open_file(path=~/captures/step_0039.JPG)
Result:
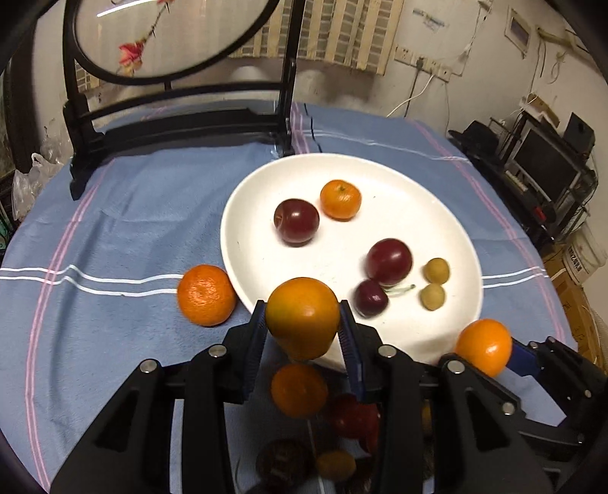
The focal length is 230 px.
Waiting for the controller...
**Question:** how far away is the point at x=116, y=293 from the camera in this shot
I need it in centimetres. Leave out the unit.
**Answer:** 16

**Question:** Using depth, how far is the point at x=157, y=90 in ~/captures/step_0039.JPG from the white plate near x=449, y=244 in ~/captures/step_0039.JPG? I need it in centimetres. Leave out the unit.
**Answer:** 43

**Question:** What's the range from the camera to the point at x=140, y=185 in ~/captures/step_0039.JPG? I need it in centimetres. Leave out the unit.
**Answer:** 25

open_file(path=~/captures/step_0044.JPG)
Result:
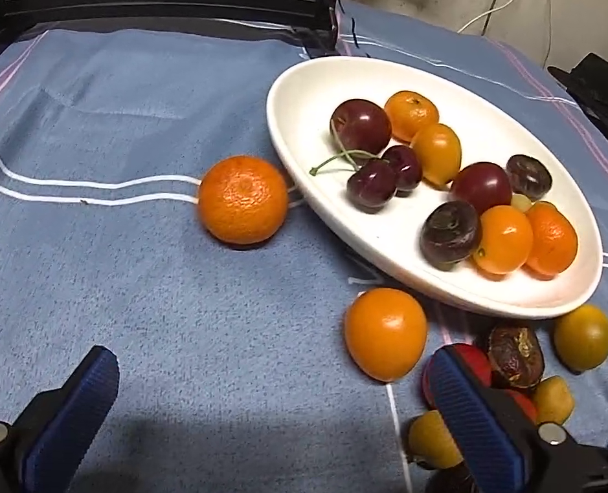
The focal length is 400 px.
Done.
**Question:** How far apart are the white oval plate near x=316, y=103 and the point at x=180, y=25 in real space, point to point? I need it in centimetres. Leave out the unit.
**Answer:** 21

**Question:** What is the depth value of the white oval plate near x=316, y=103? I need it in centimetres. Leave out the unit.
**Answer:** 28

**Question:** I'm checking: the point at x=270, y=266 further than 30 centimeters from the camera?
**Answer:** No.

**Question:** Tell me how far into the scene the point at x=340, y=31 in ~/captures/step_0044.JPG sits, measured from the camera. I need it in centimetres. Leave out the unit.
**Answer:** 44

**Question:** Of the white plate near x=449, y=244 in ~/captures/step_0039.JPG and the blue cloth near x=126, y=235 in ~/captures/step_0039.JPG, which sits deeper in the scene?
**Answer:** white plate

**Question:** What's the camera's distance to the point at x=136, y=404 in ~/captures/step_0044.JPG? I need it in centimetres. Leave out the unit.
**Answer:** 13

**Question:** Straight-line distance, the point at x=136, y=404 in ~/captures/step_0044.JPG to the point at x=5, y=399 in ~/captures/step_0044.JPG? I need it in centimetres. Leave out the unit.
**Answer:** 6

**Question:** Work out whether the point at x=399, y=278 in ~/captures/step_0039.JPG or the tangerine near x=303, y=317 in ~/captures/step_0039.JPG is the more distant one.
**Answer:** point at x=399, y=278 in ~/captures/step_0039.JPG

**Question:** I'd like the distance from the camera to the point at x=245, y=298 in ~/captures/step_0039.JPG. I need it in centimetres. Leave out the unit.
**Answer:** 14

